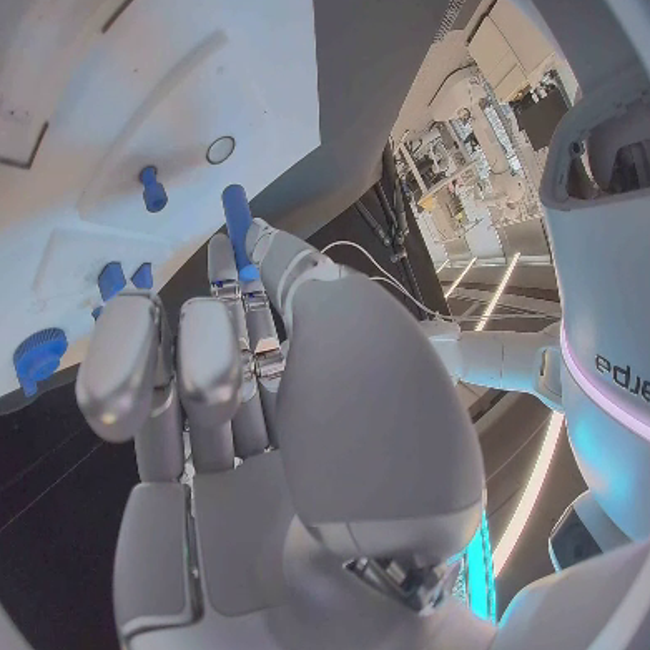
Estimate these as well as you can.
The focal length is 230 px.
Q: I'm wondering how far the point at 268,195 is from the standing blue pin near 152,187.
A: About 6.6 in
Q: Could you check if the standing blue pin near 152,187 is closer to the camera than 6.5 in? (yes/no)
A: Yes
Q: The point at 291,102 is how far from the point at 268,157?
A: About 2.0 in
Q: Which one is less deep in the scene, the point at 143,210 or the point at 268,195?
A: The point at 143,210
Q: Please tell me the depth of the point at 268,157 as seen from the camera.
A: About 6.9 in
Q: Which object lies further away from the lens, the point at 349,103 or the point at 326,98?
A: The point at 349,103
